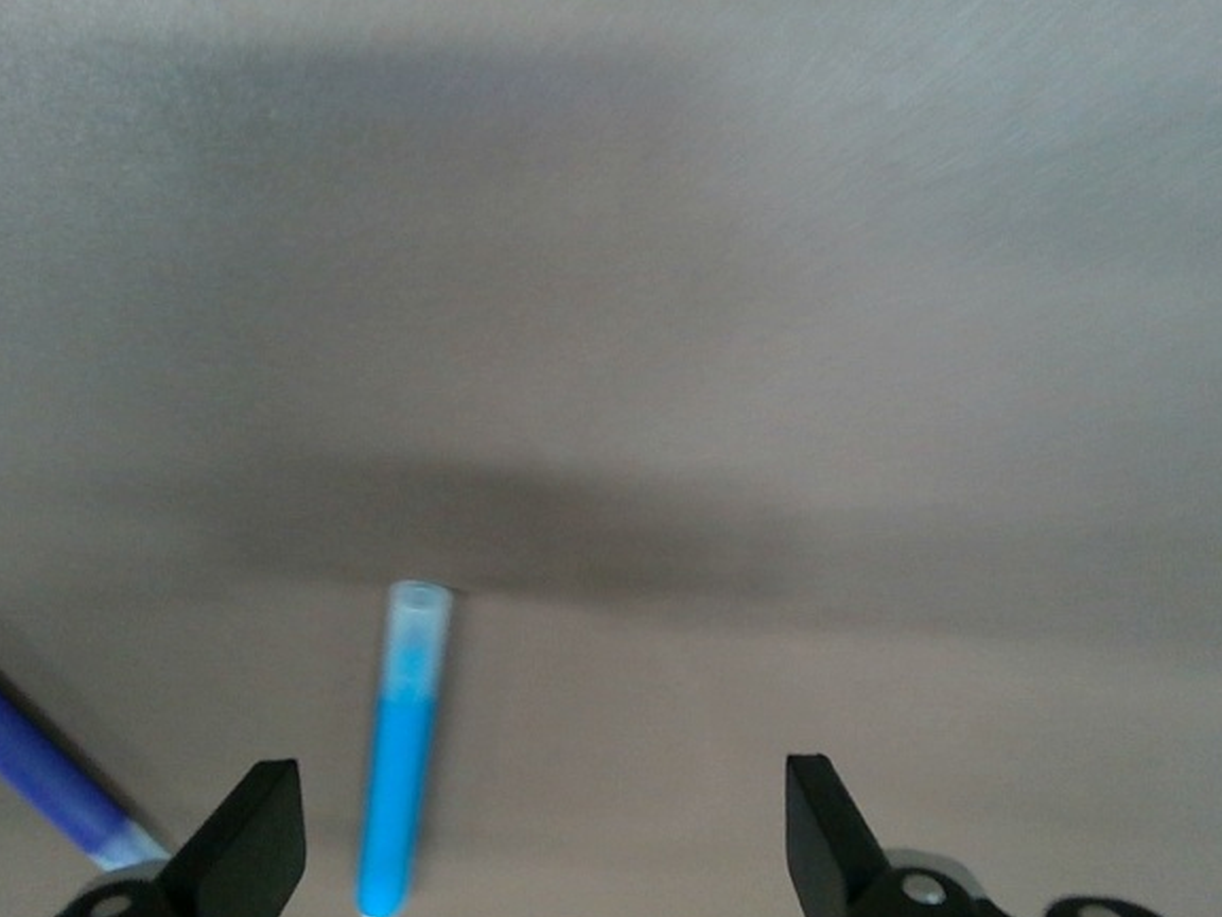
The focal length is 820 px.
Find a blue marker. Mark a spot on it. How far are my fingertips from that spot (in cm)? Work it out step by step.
Where the fingertips would meet: pixel (544, 771), depth ≈ 16.4 cm
Blue marker: pixel (416, 606), depth ≈ 23.3 cm
Forward = object depth - fingertip depth = 23.3 - 16.4 = 6.9 cm
Right of the fingertips ≈ -4.1 cm
Down from the fingertips ≈ -2.2 cm
Straight-line distance = √(forward² + right² + down²) = √(6.9² + (-4.1)² + (-2.2)²) = 8.3 cm
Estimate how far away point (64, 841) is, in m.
0.282
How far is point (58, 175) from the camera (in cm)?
19.0
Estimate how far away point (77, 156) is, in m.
0.188
